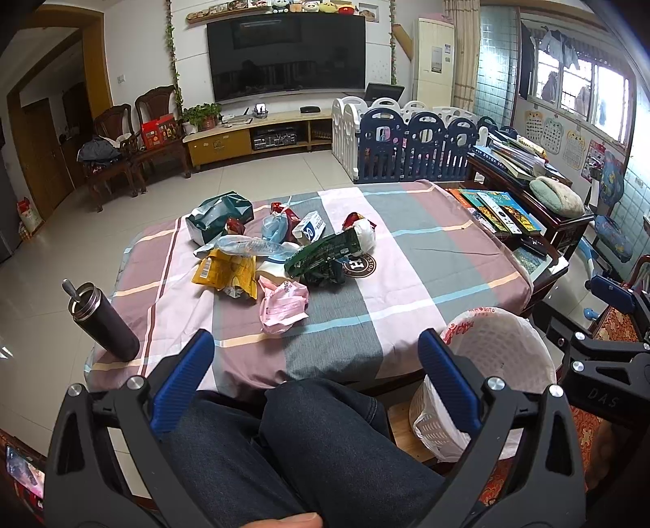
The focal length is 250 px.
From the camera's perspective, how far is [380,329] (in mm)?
399

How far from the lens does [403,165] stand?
1783 mm

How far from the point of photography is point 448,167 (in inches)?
71.98

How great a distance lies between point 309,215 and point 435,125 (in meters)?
1.639

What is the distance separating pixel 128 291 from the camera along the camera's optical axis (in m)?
0.476

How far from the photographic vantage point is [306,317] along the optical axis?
396mm

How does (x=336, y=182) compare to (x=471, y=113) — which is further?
(x=471, y=113)

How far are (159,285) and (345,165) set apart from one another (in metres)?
1.875

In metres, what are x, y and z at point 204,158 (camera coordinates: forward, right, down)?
(2.163, -1.095, -1.024)

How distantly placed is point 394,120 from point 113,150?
2.686 meters

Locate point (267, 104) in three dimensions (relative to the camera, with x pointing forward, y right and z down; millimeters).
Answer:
(2334, -520, -1728)

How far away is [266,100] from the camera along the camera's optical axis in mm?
2303

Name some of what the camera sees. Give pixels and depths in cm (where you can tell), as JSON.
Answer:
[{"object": "clear bottle", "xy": [248, 245]}, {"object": "striped cloth", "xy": [426, 260], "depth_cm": 51.6}, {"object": "dark thermos", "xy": [103, 319], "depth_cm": 28.5}, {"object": "pink wrapper", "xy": [282, 306], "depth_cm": 38.6}, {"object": "plastic bag", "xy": [496, 353], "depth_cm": 41.0}, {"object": "yellow bag", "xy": [227, 272], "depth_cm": 45.5}]

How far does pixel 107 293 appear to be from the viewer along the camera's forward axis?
1176 millimetres

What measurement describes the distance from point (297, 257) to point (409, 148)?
1.687 meters

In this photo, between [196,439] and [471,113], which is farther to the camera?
[471,113]

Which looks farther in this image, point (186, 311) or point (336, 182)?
point (336, 182)

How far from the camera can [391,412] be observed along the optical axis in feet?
1.652
